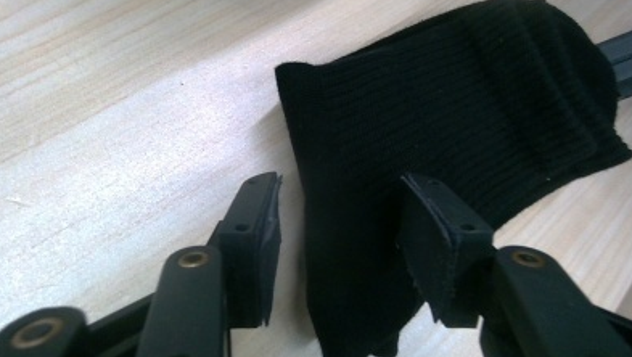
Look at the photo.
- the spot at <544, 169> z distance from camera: 12.5 centimeters.
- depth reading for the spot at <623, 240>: 17.4 centimeters.
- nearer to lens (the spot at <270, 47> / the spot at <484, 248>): The spot at <484, 248>.
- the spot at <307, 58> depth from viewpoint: 13.6 centimeters.
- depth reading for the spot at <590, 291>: 16.1 centimeters.
